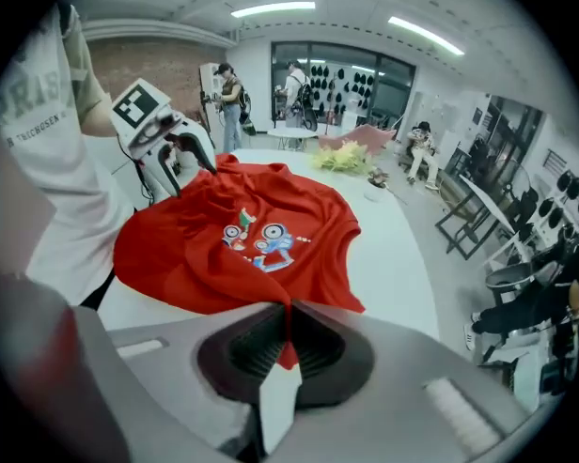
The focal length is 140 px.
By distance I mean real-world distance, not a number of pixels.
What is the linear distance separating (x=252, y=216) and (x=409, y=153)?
399.2cm

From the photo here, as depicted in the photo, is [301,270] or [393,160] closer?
[301,270]

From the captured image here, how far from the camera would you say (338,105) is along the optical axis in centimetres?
286.4

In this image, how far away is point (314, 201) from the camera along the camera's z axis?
0.981 feet

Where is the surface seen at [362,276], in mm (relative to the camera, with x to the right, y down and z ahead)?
(119, 74, 213)

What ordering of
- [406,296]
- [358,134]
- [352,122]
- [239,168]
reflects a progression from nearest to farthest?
[406,296] → [239,168] → [358,134] → [352,122]

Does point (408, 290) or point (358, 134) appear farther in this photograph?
point (358, 134)

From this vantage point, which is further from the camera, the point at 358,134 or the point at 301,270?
the point at 358,134

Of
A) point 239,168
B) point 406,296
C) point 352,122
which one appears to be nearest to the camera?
point 406,296

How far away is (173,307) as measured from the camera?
16.3 centimetres

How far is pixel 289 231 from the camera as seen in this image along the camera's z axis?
0.261 meters

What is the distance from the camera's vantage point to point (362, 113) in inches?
111.88

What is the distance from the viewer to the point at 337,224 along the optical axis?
254mm

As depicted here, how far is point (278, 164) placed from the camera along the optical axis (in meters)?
0.373

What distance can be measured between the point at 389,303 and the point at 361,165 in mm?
379

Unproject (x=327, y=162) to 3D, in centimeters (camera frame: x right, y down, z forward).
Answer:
(11.5, -20.7, 39.7)

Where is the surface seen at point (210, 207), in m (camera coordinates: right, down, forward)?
(-0.163, -0.050, 0.267)

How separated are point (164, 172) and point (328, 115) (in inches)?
173.55

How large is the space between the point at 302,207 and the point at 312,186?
80 mm

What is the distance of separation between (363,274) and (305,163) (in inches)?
15.80

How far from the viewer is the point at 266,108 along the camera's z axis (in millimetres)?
3095

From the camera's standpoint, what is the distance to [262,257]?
219mm
